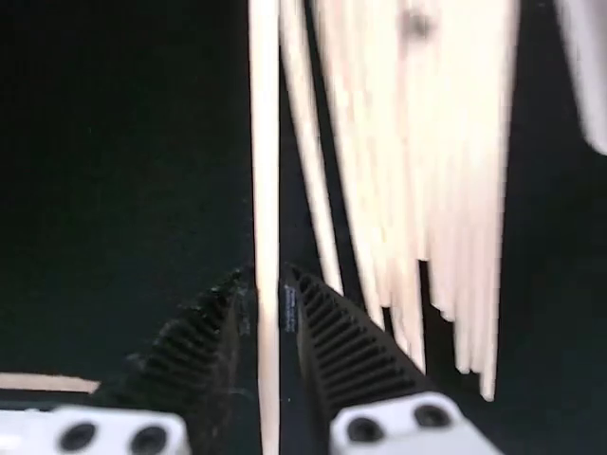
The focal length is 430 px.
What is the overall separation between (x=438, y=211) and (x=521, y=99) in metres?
0.048

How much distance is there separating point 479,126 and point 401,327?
8.5cm

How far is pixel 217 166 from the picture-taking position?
5.92 inches

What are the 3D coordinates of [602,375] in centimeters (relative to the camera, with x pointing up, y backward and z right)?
(-7.2, -20.1, 14.3)

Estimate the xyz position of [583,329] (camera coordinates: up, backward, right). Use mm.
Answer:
(-47, -189, 125)

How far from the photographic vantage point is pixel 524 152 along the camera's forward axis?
0.159 metres

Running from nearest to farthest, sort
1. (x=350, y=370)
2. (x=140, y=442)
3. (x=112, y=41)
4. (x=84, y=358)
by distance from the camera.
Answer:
(x=140, y=442), (x=350, y=370), (x=112, y=41), (x=84, y=358)

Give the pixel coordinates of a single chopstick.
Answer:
(265,171)

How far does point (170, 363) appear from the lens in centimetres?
9.1

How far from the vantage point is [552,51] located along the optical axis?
0.148 meters

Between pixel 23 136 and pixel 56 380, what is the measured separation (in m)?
0.096

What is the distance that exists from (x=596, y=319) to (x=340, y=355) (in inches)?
6.01

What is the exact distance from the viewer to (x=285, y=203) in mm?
157

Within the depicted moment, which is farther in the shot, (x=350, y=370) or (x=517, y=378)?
(x=517, y=378)

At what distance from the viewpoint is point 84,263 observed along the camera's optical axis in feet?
0.518

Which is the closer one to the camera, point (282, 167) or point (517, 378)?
point (282, 167)

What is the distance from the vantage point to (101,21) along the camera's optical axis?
132 mm

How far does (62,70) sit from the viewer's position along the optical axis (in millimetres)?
136
